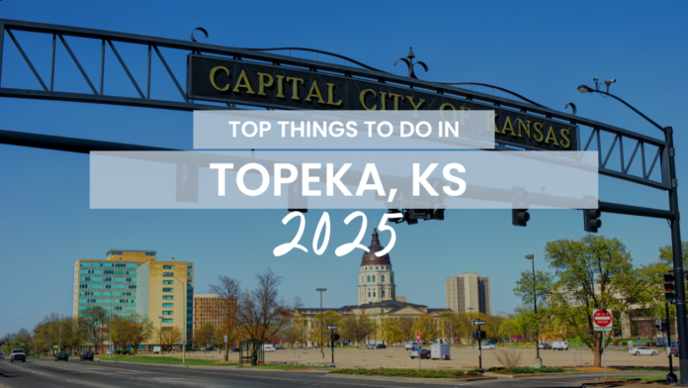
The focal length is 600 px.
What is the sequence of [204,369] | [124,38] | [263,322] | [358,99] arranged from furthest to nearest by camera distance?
[263,322] > [204,369] > [358,99] > [124,38]

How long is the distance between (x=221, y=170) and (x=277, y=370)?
3708 cm

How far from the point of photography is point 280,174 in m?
13.4

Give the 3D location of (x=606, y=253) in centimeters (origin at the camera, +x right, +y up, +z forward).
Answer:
(1803, -411, 4116)

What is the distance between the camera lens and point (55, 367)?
191ft

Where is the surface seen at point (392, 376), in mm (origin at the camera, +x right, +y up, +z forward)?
(2896, -10796, 35469)

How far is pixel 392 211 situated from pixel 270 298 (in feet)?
163

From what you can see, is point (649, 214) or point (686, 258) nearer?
point (649, 214)

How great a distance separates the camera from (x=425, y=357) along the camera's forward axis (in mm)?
69750

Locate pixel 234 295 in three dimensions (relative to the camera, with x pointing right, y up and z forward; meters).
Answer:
(-12.24, -11.35, 67.12)

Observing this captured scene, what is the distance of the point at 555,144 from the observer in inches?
785

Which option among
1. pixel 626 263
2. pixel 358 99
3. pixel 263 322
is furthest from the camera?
pixel 263 322

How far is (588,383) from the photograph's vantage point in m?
22.8

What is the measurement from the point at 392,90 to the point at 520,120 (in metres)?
5.08

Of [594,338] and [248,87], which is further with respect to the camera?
[594,338]

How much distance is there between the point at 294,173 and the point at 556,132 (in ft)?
34.7

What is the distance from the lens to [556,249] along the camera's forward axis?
41938 mm

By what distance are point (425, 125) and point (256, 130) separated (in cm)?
474

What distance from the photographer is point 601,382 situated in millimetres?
23438

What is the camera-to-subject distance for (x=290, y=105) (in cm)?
1484

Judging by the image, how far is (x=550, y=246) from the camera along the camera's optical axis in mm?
42375

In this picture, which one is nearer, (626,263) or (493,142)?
(493,142)

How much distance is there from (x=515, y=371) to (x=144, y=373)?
1041 inches
